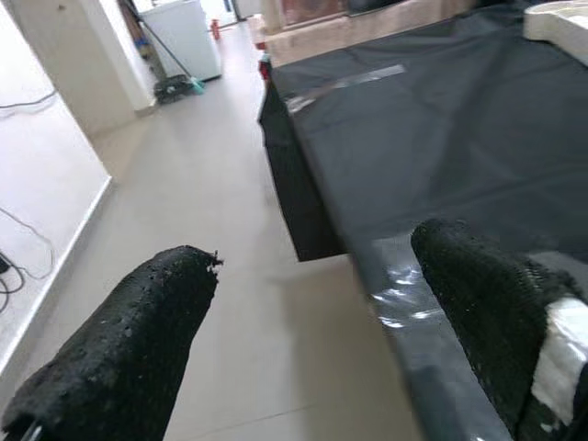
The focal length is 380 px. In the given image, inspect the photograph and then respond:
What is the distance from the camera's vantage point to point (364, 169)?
35.6 centimetres

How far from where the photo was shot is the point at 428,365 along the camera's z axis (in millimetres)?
197

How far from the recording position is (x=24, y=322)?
3.720ft

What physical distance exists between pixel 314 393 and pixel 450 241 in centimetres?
86.2

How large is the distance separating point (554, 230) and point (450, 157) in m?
0.12

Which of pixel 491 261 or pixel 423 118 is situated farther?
pixel 423 118

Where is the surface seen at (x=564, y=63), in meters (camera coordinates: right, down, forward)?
(0.310, -0.189, 0.434)

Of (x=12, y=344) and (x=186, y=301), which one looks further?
(x=12, y=344)

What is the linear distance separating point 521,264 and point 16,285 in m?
1.41

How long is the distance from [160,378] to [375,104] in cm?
45.1

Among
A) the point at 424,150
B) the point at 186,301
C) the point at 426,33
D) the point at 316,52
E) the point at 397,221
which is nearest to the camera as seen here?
the point at 186,301

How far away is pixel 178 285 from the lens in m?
0.08

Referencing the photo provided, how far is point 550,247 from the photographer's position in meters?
0.24

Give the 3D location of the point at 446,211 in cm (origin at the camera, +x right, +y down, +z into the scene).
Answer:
(11.2, -1.0, 28.6)

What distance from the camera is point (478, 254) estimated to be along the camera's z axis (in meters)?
0.08

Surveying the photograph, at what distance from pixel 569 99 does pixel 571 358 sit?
41.8 centimetres

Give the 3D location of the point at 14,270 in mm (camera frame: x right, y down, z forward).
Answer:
(-872, 139, 1136)

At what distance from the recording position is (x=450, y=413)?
0.18m

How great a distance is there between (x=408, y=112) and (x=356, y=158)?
0.346 ft

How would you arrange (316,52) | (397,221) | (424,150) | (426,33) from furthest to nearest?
(316,52) > (426,33) > (424,150) > (397,221)

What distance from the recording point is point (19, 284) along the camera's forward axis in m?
1.14

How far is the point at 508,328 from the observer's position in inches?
2.57

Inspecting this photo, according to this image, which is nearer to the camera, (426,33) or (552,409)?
(552,409)
